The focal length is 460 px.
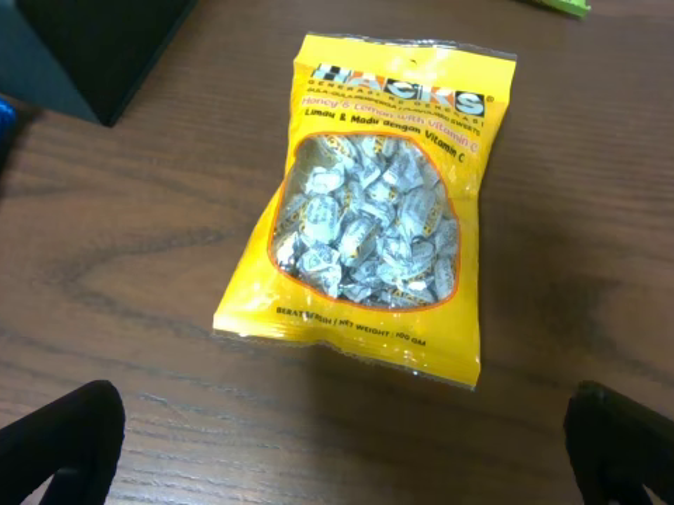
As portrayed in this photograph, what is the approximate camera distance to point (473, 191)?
0.211 meters

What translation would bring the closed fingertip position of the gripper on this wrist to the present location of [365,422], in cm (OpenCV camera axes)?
(1.1, 3.7, 9.5)

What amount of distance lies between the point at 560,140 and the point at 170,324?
8.63 inches

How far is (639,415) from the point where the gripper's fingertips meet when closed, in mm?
54

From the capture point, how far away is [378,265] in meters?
0.187

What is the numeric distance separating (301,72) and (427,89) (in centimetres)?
6.3

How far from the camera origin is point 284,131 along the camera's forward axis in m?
0.242

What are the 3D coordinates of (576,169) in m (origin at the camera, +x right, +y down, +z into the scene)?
(0.126, -0.044, 0.237)

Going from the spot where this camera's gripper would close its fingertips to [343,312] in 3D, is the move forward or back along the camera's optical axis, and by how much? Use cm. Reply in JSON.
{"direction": "forward", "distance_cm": 8.9}

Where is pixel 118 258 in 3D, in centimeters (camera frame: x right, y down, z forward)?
(-10.2, 0.3, 21.4)

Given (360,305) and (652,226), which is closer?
(360,305)

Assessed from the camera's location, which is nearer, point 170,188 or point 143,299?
point 143,299

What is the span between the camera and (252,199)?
22.7 cm

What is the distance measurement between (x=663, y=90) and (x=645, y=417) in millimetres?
259

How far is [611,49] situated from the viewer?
26.8cm

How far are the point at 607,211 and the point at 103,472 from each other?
0.783 ft

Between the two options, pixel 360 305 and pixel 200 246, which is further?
pixel 200 246

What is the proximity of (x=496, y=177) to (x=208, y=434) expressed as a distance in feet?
0.599

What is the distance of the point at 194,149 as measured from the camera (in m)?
0.237

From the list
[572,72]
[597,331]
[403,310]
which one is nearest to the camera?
[403,310]

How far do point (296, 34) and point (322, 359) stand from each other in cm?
18.9

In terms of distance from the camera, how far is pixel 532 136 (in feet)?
0.800

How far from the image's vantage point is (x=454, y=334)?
183 millimetres

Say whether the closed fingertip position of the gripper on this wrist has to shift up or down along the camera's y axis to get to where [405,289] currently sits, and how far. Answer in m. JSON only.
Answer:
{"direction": "up", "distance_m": 0.019}

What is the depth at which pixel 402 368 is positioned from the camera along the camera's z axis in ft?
0.651

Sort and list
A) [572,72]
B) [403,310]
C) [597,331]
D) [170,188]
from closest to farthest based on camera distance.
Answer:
[403,310] → [597,331] → [170,188] → [572,72]

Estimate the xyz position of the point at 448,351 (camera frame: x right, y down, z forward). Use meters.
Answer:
(0.045, 0.040, 0.183)
